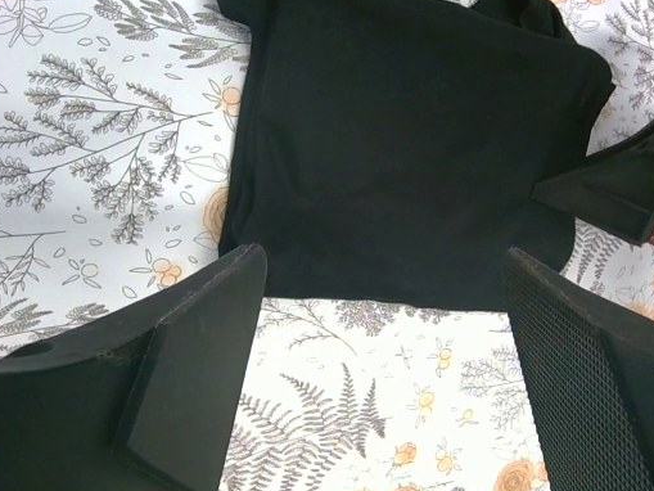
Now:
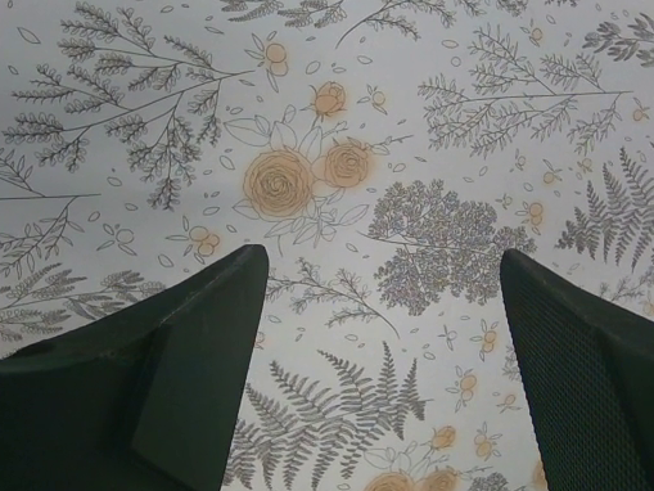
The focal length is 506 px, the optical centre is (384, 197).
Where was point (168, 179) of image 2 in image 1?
[131, 215]
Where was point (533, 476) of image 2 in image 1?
[495, 488]
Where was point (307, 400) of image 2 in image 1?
[270, 422]
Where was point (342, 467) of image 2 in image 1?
[306, 487]
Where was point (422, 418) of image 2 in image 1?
[383, 436]
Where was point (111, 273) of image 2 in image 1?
[76, 306]
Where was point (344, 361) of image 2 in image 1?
[305, 383]
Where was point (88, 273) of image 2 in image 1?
[53, 306]
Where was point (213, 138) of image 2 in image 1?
[174, 175]
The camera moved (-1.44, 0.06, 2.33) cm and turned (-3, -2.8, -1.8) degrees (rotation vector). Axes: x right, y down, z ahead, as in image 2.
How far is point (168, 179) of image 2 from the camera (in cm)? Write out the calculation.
Same point in image 1: (131, 215)
Lens distortion: small
With the camera's turn undone = (131, 215) rotated by (3, 2.8, 1.8) degrees = (161, 181)
Disparity in x = 161 - 168 = -7 px, too small to triangulate
Estimated depth ≈ 26.5 cm
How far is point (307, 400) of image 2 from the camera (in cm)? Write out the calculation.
Same point in image 1: (270, 422)
Lens distortion: small
With the camera's turn undone = (270, 422) rotated by (3, 2.8, 1.8) degrees = (291, 386)
Disparity in x = 291 - 307 = -16 px
Pixels from centre = 291 - 384 = -93 px
Depth = (focal length * move right - pixels from centre * move ahead) / disparity = (506 * (-1.44) - (-93) * 2.33) / (-16) = (-728.64 - (-216.69)) / (-16) = -511.95 / (-16) = 32.0 cm
